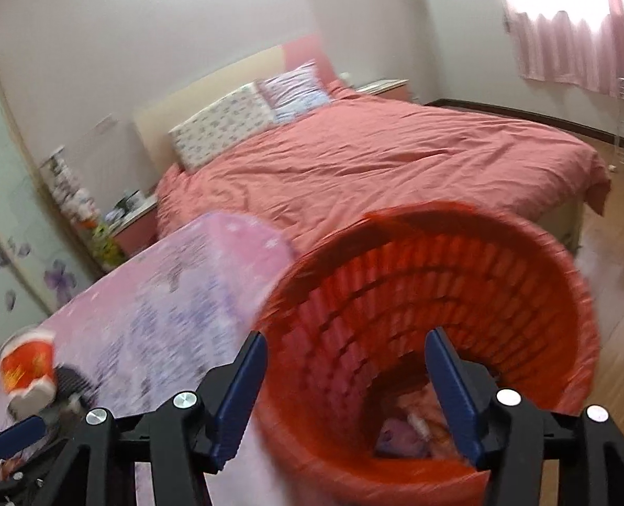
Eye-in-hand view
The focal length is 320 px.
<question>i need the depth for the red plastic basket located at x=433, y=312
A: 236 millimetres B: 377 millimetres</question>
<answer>B</answer>
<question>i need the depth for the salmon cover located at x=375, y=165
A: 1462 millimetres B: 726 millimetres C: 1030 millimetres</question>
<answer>C</answer>
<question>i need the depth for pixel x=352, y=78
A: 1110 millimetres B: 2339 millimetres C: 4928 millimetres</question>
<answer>B</answer>
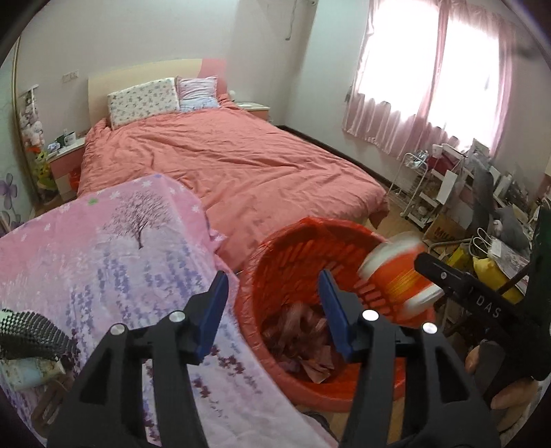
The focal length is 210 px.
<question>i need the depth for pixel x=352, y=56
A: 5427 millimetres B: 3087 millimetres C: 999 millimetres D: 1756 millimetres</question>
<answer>D</answer>
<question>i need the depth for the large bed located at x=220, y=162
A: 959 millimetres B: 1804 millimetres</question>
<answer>A</answer>
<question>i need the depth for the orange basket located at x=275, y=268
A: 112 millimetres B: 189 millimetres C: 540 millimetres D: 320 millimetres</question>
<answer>D</answer>
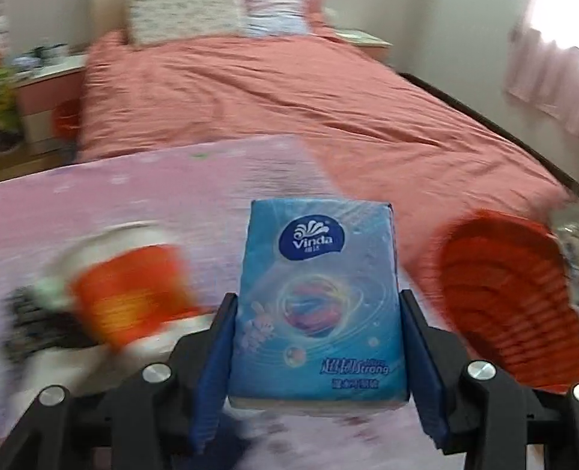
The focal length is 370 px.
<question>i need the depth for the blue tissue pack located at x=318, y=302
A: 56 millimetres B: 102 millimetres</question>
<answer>B</answer>
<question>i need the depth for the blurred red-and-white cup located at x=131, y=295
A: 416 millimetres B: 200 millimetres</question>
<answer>B</answer>
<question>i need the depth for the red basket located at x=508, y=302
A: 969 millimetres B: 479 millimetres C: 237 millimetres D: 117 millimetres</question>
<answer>B</answer>
